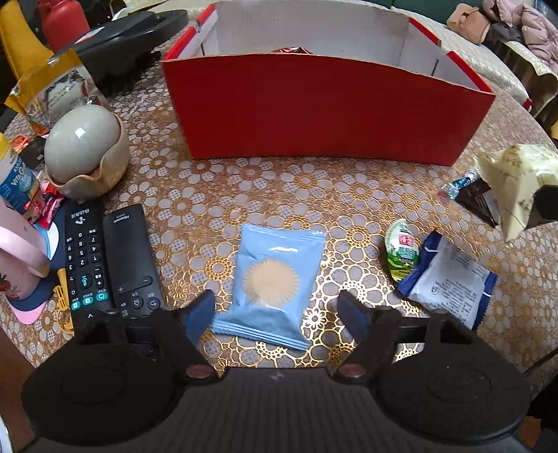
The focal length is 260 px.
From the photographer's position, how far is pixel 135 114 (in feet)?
0.926

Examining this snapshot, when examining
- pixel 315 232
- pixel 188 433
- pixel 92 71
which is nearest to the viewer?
pixel 188 433

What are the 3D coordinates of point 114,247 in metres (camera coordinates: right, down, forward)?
(-0.122, 0.012, 0.170)

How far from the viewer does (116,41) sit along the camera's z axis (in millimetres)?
229

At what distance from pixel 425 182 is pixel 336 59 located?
153mm

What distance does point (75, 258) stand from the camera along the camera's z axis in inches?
6.49

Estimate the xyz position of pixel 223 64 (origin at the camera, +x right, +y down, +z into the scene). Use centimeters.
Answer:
(-3.4, -11.1, 14.5)

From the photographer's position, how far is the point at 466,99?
5.89 inches

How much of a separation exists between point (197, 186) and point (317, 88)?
0.424 ft

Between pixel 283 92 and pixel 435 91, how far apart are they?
0.117m

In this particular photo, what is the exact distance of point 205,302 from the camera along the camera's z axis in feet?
0.398

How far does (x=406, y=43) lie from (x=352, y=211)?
0.293 meters

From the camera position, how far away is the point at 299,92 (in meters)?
0.167

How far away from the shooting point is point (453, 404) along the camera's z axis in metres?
0.039

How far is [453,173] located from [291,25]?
280 mm

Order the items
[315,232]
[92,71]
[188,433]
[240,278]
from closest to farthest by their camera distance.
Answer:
[188,433], [240,278], [315,232], [92,71]

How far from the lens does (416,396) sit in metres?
0.046

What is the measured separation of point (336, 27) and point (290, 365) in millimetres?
395

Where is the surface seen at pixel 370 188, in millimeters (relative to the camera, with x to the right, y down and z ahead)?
(84, -39, 220)

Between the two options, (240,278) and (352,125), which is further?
(352,125)

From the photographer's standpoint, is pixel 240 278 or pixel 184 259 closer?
pixel 240 278

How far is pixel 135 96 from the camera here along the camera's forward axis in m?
0.305

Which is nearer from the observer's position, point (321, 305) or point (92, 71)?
point (321, 305)
